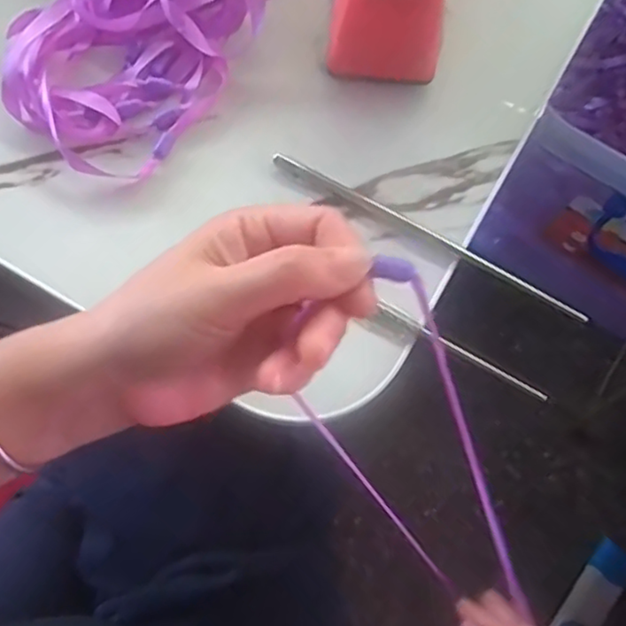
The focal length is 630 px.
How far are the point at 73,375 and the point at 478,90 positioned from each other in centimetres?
28.4

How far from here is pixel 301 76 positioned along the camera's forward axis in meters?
0.380

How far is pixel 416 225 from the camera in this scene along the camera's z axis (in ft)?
1.165

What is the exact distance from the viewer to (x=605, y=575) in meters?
0.938

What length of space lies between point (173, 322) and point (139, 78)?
208mm

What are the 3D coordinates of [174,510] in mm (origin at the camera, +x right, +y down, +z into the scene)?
(-92, 131, 409)

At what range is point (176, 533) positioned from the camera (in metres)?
0.405

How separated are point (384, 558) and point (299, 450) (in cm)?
63.4

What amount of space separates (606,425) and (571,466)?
0.085m

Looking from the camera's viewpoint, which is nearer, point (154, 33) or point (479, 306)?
point (154, 33)

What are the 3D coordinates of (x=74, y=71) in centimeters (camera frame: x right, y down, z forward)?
(-14.1, -14.2, 36.7)

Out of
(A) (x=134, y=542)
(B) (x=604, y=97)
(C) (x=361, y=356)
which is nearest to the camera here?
(C) (x=361, y=356)

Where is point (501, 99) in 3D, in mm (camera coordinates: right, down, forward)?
(106, -122, 380)

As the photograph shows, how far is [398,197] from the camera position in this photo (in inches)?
14.13

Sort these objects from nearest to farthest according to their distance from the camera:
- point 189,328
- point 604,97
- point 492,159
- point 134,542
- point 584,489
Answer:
point 189,328 → point 492,159 → point 134,542 → point 604,97 → point 584,489

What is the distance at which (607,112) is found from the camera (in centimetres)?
69.4

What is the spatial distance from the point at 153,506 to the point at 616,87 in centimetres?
62.2

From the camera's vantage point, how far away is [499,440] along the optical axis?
101.9cm

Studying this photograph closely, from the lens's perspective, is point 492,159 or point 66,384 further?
point 492,159

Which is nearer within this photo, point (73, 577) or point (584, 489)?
point (73, 577)

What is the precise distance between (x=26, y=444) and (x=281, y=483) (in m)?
0.198

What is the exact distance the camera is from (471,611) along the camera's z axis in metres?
0.368

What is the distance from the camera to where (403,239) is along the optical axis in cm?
35.2
